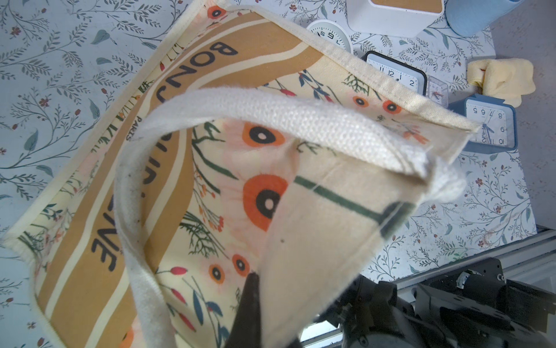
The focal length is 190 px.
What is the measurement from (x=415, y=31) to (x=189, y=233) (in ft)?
1.862

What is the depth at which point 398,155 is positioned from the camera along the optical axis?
2.43 inches

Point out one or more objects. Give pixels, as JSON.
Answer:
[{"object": "white handle", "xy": [271, 114]}]

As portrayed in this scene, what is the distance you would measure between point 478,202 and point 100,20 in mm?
819

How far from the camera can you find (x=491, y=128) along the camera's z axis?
41.2 centimetres

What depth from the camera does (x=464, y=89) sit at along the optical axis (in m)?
0.456

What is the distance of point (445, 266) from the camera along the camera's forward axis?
1.335ft

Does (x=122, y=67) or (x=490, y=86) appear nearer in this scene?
(x=122, y=67)

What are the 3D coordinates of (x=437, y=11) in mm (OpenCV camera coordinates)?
(338, -293, 378)

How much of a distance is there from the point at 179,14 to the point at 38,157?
315 mm

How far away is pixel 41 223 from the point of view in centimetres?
25.0

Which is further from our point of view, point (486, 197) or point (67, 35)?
point (486, 197)

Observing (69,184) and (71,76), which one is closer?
(69,184)

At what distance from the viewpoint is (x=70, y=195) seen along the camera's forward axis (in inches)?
10.10

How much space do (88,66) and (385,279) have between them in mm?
637

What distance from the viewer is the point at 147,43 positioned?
336mm

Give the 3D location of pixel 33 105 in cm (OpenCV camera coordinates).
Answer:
(-35.6, -9.6, 29.9)

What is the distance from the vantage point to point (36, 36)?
0.307 meters
